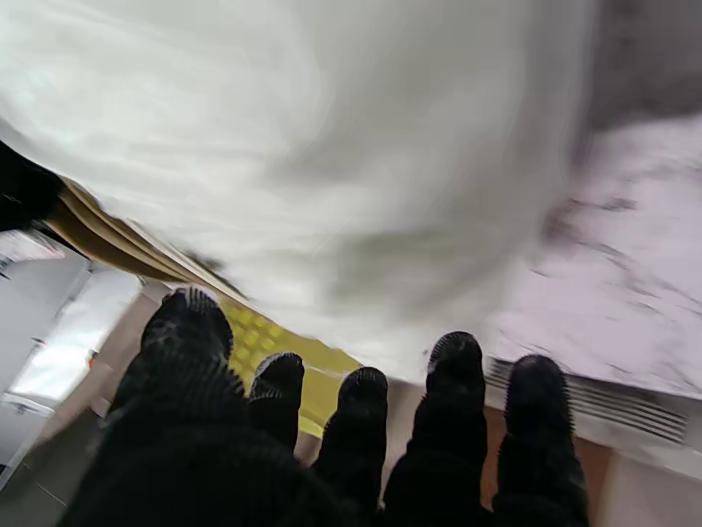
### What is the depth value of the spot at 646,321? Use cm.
about 30.5 cm

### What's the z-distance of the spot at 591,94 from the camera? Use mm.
about 176 mm

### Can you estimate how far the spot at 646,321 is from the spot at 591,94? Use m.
about 0.208 m

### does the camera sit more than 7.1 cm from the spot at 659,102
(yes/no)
yes

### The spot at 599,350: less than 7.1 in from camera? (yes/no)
no

